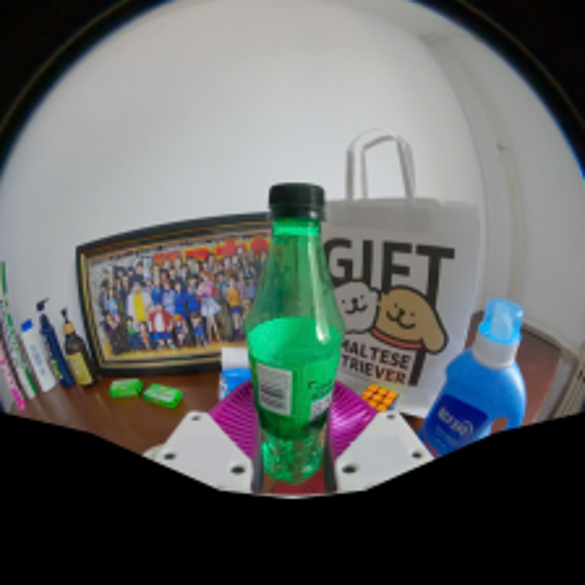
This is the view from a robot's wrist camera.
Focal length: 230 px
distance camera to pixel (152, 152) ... 425mm.
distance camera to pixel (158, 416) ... 334mm.
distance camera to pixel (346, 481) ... 53mm.
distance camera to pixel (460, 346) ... 251mm.
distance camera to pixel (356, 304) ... 359mm.
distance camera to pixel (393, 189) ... 631mm.
